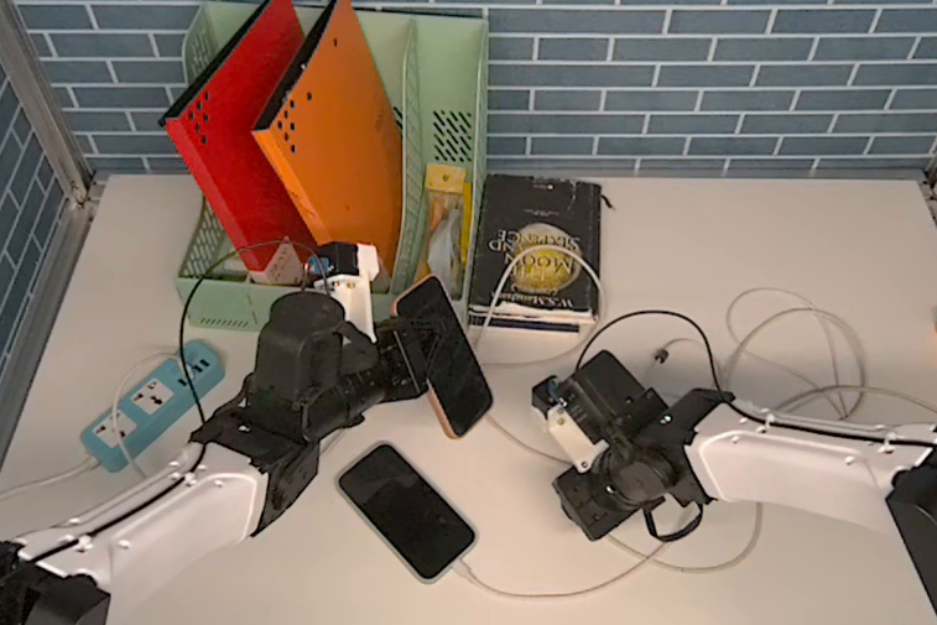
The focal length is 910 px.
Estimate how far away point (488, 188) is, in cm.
119.4
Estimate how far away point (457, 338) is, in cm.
87.9
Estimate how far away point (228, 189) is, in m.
0.922
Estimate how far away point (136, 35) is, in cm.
110.3
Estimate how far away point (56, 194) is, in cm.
124.2
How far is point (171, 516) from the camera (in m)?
0.545
